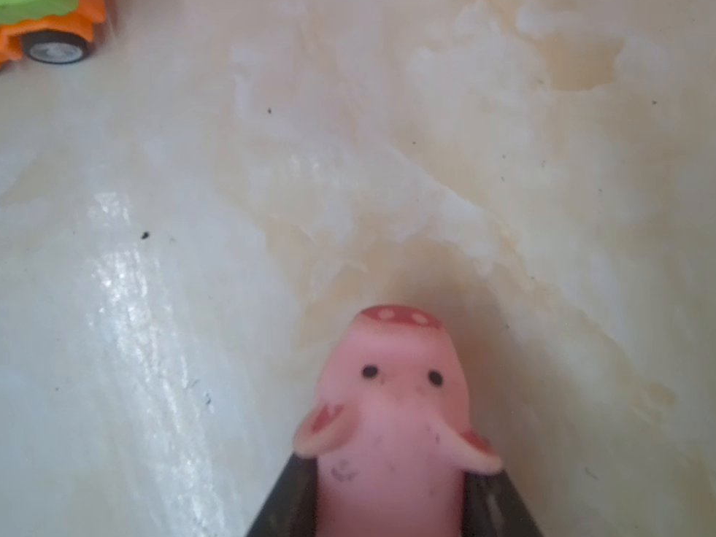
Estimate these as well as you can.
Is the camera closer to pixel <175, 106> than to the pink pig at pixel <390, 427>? no
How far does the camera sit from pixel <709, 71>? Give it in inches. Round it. approximately 4 inches
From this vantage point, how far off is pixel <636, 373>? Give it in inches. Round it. approximately 5 inches
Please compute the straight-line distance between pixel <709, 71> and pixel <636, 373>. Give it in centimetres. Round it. approximately 7 centimetres
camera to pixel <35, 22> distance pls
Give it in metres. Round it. approximately 0.11 metres
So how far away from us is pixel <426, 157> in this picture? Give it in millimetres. approximately 118 millimetres
